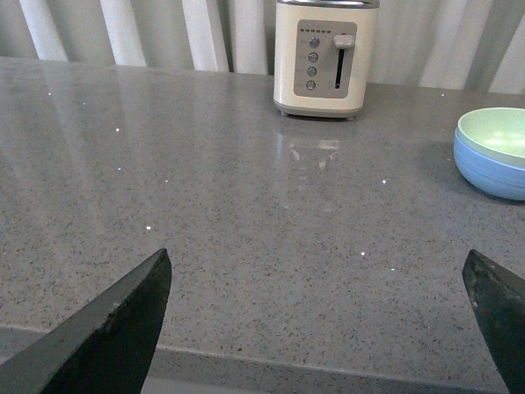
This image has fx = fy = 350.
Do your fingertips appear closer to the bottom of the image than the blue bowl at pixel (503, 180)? Yes.
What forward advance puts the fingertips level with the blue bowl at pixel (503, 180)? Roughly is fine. Estimated 24 cm.
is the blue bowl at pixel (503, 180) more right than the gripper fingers Yes
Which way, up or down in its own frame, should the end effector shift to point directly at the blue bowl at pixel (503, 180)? It's down in the gripper's frame.
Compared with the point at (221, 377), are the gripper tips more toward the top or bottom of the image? The gripper tips are closer to the top edge than the point at (221, 377).
